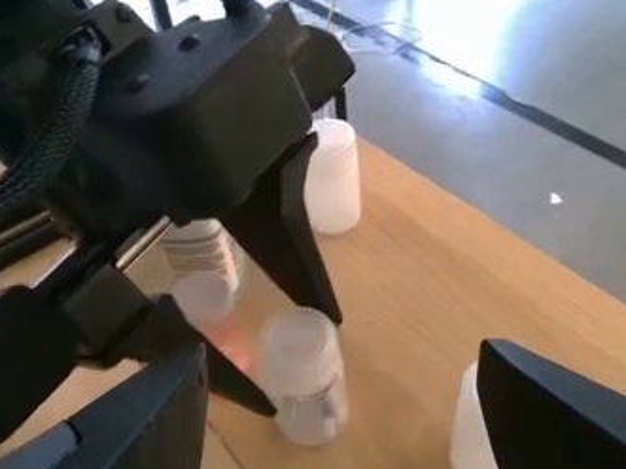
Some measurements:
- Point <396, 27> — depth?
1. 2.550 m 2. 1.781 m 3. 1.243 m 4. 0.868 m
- 1. 2.550 m
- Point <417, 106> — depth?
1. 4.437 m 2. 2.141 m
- 2. 2.141 m
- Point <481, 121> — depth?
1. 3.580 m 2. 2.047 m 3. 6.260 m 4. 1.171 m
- 2. 2.047 m
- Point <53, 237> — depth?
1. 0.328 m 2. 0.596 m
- 2. 0.596 m
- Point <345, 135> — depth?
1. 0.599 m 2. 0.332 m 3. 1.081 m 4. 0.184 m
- 2. 0.332 m
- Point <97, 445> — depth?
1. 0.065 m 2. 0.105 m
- 1. 0.065 m
